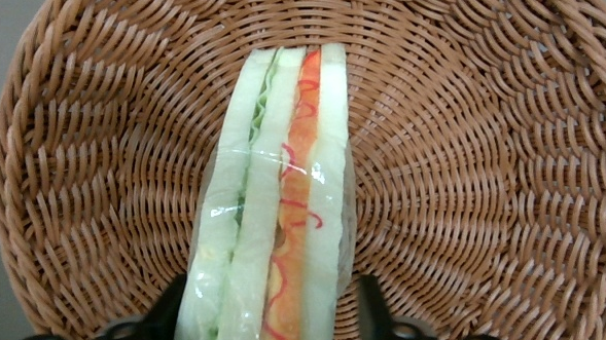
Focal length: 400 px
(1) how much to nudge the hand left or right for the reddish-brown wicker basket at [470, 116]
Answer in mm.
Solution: Just about 96 millimetres to the right.
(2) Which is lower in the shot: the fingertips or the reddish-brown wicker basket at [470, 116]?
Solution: In the shot, the fingertips appear lower than the reddish-brown wicker basket at [470, 116].
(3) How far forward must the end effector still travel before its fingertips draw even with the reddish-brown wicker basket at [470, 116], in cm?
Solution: About 5.4 centimetres.
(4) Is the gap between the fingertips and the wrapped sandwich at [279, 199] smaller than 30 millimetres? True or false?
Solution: False.
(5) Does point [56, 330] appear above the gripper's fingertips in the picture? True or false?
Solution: False.
